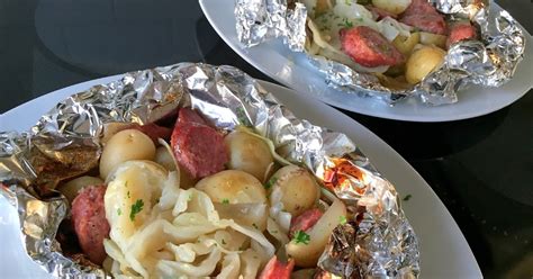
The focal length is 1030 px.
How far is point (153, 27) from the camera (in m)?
0.759
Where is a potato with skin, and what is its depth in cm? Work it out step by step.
Location: (233, 188)
Edge pixels: (197, 183), (265, 192)
Apparent size = sqrt((265 - 197)^2 + (192 - 183)^2) = 69 px
Physical size: about 3.8 cm
Depth = focal length * physical size / apparent size = 1030 * 3.8 / 69 = 56.7 cm
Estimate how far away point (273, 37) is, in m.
0.717
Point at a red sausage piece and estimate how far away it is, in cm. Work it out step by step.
Location: (91, 222)
Edge pixels: (88, 187), (95, 262)
Apparent size = sqrt((95 - 88)^2 + (262 - 187)^2) = 75 px
Physical size: about 4.0 cm
Depth = focal length * physical size / apparent size = 1030 * 4.0 / 75 = 54.9 cm
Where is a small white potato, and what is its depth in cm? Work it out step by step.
Location: (132, 196)
Edge pixels: (114, 240), (147, 161)
Apparent size = sqrt((147 - 114)^2 + (240 - 161)^2) = 86 px
Physical size: about 4.6 cm
Depth = focal length * physical size / apparent size = 1030 * 4.6 / 86 = 55.1 cm
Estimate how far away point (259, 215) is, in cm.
56.5
